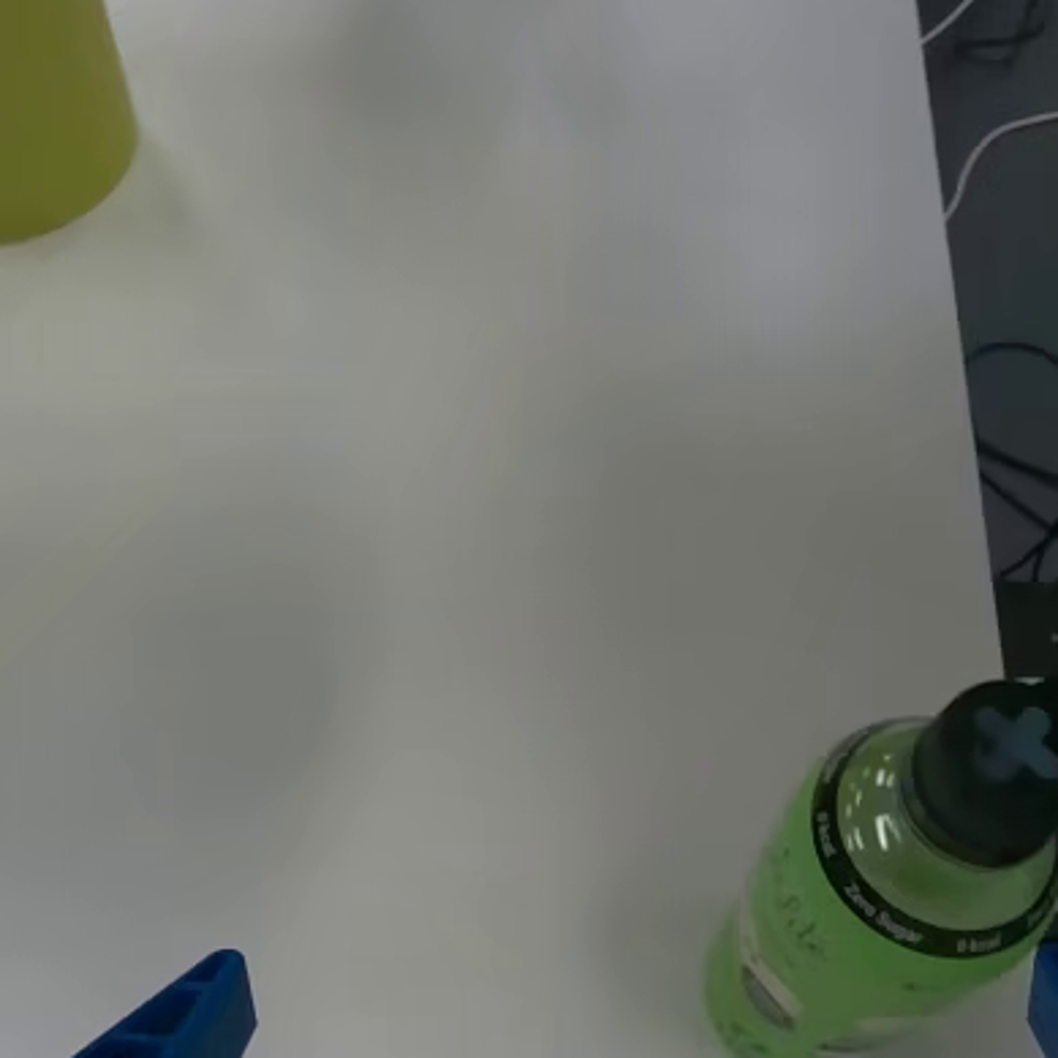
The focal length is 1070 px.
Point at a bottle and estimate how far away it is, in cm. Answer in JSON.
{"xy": [896, 877], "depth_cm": 21.8}
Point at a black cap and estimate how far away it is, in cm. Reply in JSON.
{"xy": [994, 773], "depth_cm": 19.2}
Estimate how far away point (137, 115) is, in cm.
57.7
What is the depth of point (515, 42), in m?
0.636
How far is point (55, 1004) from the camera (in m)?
0.359
